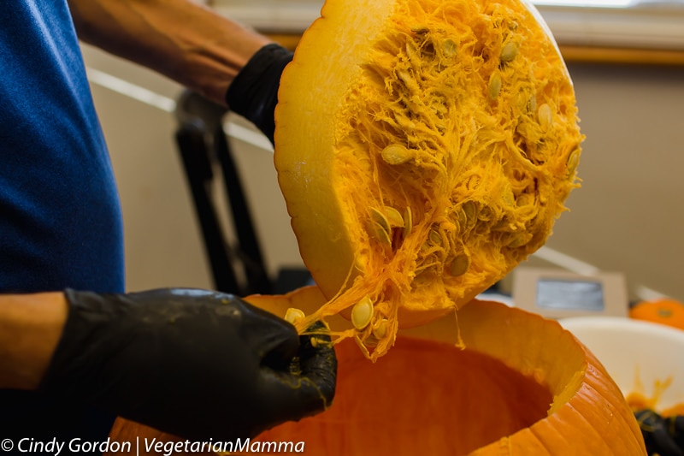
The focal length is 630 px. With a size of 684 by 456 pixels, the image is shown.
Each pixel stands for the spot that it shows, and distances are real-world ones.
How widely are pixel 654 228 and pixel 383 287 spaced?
170 cm

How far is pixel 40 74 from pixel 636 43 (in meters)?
1.67

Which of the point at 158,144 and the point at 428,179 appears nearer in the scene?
the point at 428,179

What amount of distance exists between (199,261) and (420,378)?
170 cm

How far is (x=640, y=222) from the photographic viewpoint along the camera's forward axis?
198 cm

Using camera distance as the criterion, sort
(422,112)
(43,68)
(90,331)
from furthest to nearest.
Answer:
(43,68)
(422,112)
(90,331)

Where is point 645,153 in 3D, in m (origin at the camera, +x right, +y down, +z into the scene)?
(0.92, -0.23, 1.92)

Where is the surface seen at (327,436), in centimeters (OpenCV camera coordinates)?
(-2, 23, 71)

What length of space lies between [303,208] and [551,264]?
1.73m

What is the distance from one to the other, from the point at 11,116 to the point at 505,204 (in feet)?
1.64

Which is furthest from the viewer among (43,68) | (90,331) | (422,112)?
(43,68)

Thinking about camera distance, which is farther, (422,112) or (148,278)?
(148,278)

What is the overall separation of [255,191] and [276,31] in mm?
557

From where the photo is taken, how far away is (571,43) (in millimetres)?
1855

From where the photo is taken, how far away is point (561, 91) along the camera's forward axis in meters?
0.67

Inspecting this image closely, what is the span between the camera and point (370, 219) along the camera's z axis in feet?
1.83

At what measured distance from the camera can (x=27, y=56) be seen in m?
0.68

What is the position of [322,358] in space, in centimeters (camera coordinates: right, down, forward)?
(-2, 11, 51)

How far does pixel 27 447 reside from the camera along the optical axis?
25.6 inches

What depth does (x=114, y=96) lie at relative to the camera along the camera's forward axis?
213 cm

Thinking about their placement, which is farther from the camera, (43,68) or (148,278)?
(148,278)

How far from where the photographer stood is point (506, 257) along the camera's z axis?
0.66 metres

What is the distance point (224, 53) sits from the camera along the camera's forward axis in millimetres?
916
